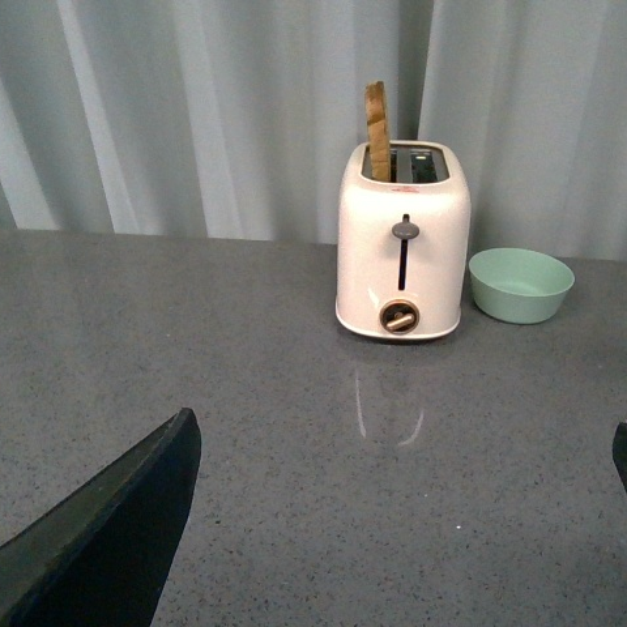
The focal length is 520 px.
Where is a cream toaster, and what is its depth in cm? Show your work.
Location: (404, 227)
Edge pixels: (339, 238), (467, 242)
Span in the image = √((467 − 339)² + (242 − 238)²) = 128 px
Actual span ≈ 12.3 cm
Depth = focal length × actual span / span in the image = 520 × 12.3 / 128 = 50.0 cm
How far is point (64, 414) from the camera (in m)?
0.461
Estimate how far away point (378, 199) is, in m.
0.474
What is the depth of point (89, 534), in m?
0.067
